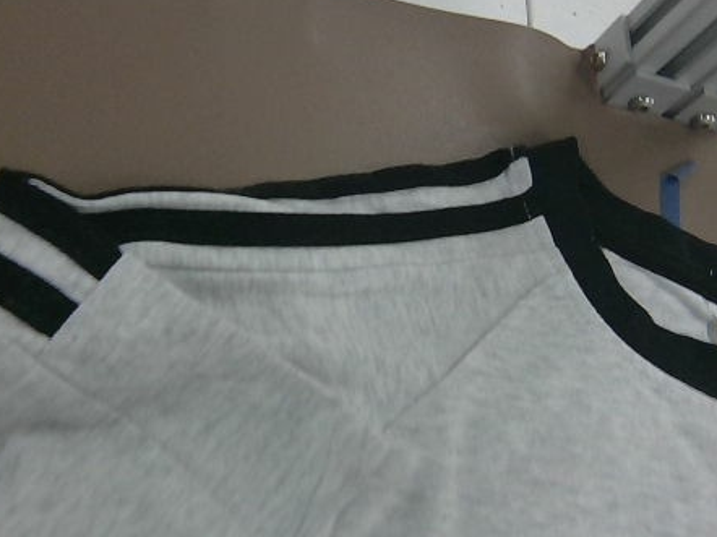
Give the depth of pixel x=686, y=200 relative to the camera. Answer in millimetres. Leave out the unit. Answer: 321
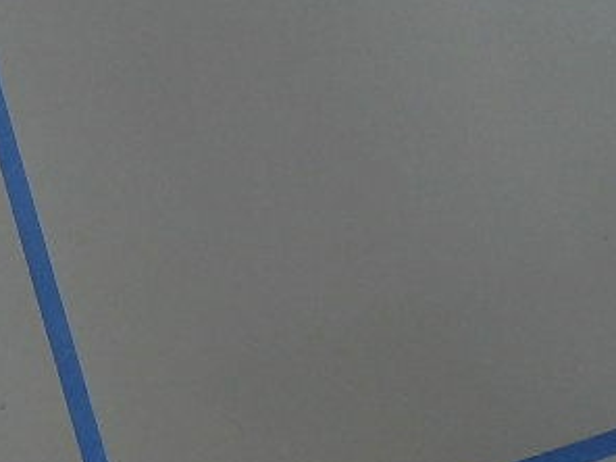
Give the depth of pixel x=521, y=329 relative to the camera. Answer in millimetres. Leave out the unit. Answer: 422
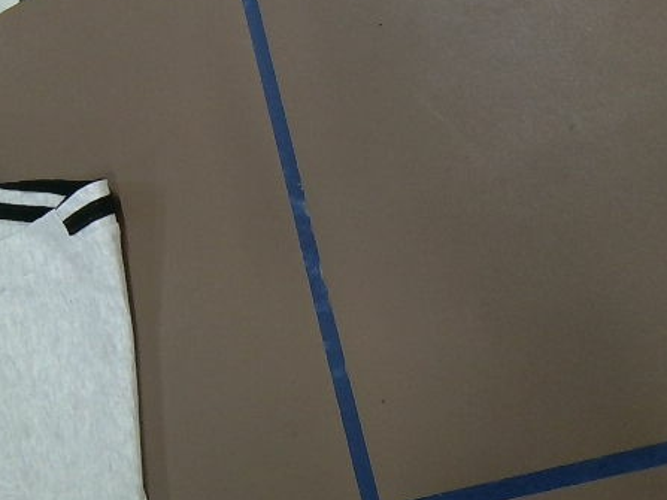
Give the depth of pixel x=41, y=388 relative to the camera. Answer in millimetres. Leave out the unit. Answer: 449
